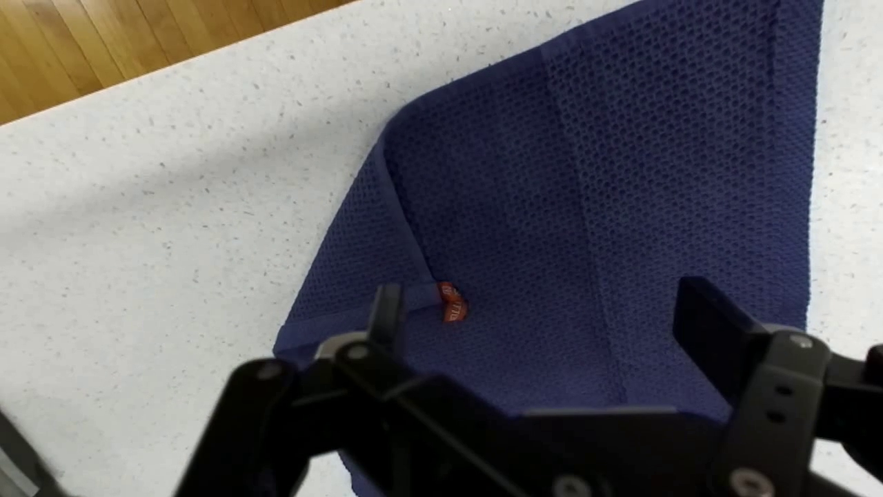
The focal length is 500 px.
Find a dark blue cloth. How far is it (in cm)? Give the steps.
Pixel: (593, 173)
Opposite edges: (347, 196), (808, 210)
Size in pixels = √((808 - 347)² + (210 - 196)²) = 461 px
Physical size ≈ 26.3 cm
Depth = focal length × physical size / size in pixels = 500 × 26.3 / 461 = 28.5 cm
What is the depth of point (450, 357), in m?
0.350
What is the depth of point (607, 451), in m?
0.086
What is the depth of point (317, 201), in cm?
30.4
